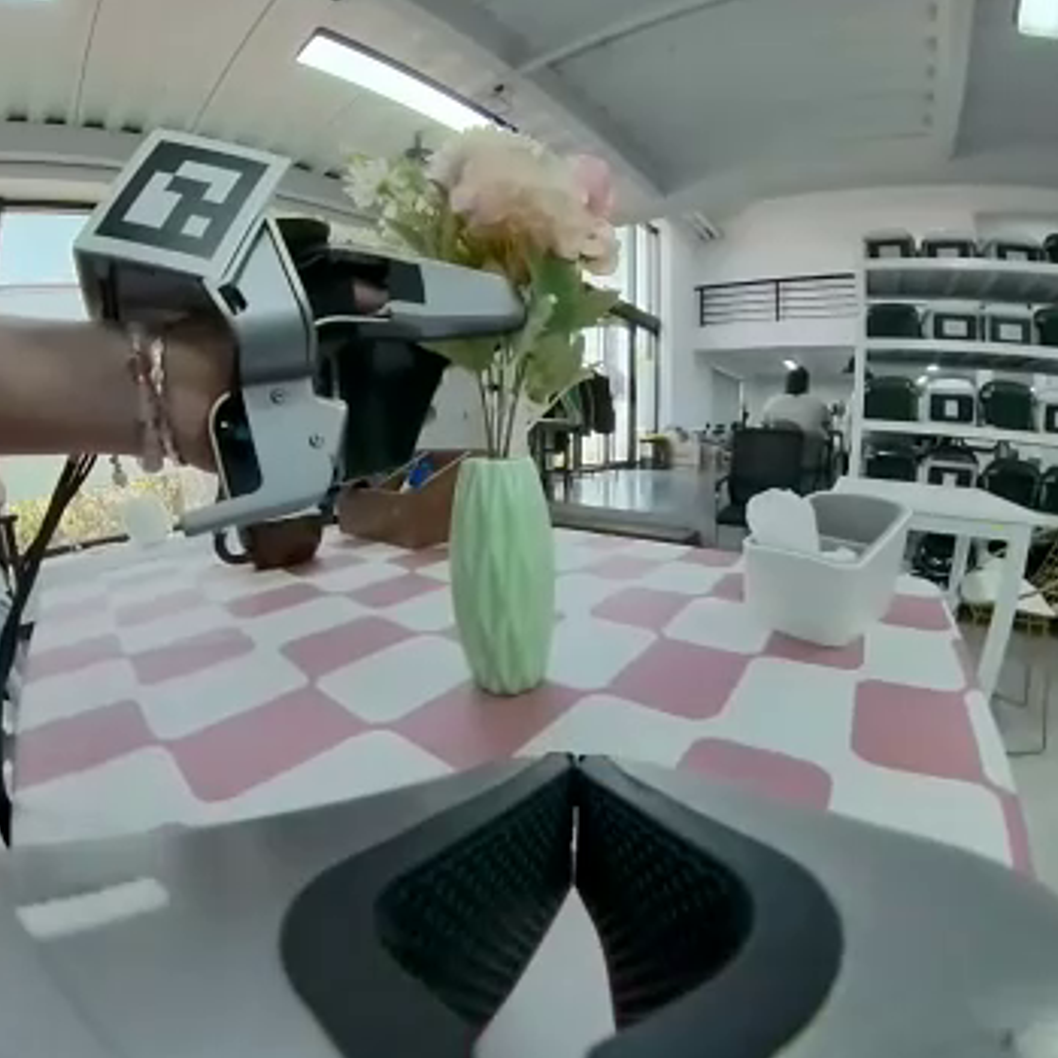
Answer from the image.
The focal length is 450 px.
For my lab report, what is the width of the vase at column 501, row 571 in cm? Number only.
Answer: 5.3
From end to end, how long is the vase at column 501, row 571 in cm? Number only.
Answer: 12.4
